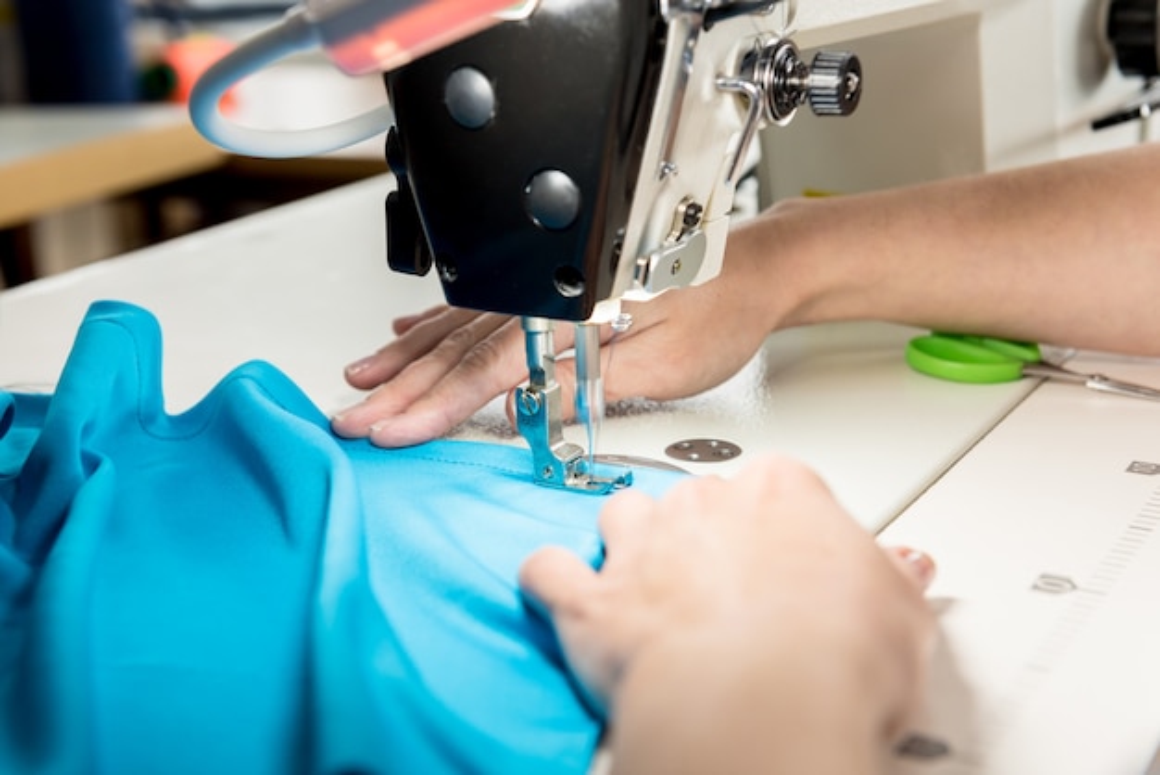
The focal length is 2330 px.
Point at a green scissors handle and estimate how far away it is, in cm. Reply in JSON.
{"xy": [971, 356], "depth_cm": 90.6}
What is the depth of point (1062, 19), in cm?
99.2
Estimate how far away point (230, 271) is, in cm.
109.5
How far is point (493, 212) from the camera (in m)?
0.725
